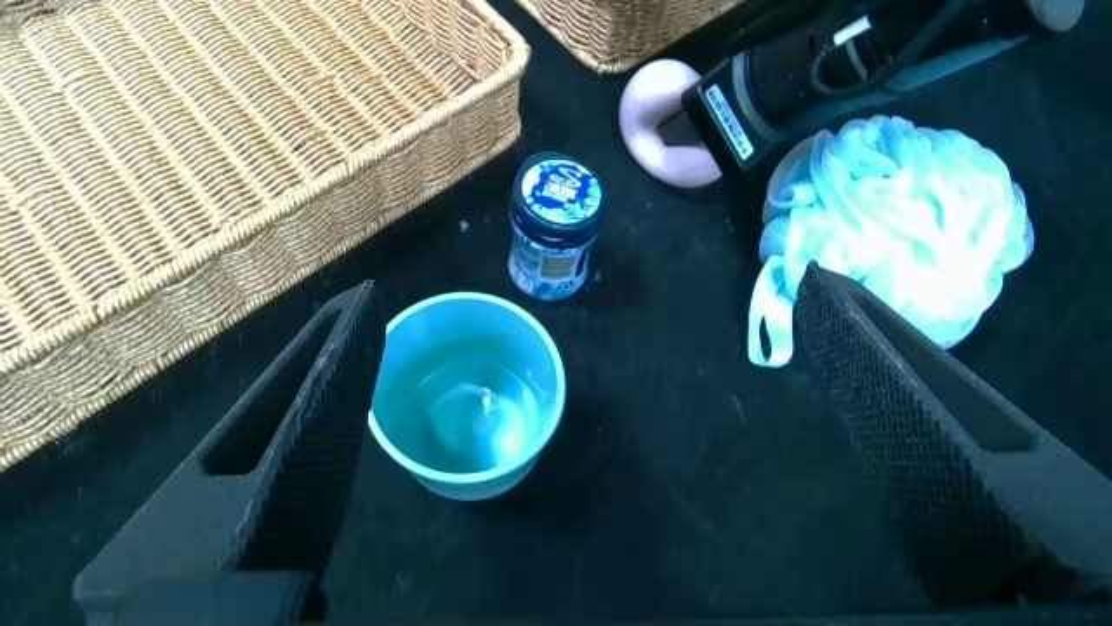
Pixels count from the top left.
- the small blue-lidded jar at (558,207) breadth: 45 mm
- larger camera distance the black cloth at (688,512) or the wicker basket at (233,129): The wicker basket
- straight-line distance the teal cup at (473,388) to the small blue-lidded jar at (558,207): 107 mm
